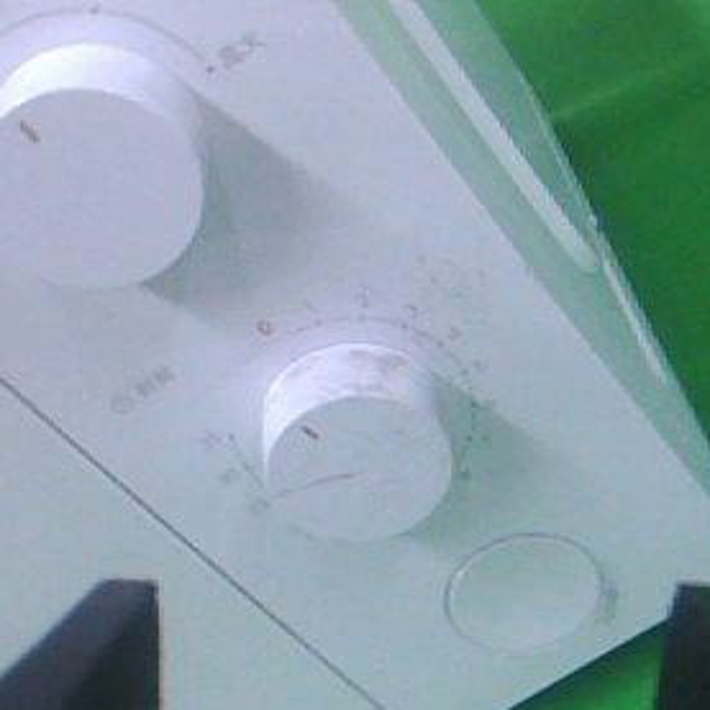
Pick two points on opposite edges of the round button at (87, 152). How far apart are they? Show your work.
True size ≈ 4.0 cm
Edges: (87, 44), (87, 285)
Apparent size = 285 - 44 = 241 px
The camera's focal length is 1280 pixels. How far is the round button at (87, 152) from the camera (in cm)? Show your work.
Depth = focal length * true size / apparent size = 1280 * 4.0 / 241 = 21.2 cm
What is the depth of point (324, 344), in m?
0.243
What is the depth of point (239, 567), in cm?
27.1
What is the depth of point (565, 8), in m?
0.582
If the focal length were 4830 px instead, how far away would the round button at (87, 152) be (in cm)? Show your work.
Depth = focal length * true size / apparent size = 4830 * 4.0 / 241 = 80.2 cm
